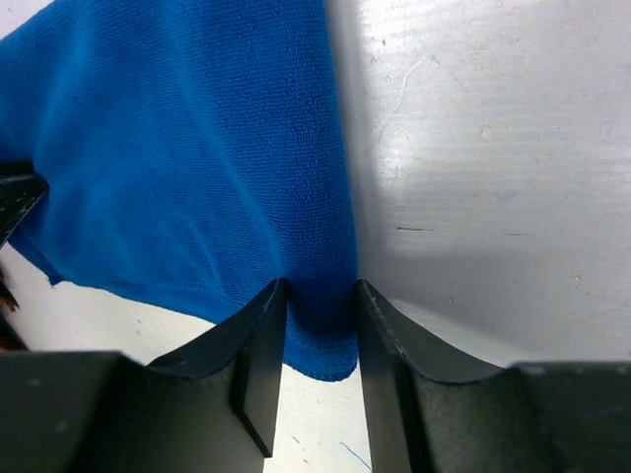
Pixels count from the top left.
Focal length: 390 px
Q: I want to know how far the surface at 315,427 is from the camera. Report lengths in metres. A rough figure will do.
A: approximately 0.22 m
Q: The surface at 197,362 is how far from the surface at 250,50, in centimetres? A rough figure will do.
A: approximately 9 cm
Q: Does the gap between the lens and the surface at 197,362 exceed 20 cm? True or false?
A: false
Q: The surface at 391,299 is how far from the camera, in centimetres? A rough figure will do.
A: approximately 15 cm
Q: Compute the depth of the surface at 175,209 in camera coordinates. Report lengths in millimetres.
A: approximately 178 mm
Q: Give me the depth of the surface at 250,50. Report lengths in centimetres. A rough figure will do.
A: approximately 12 cm
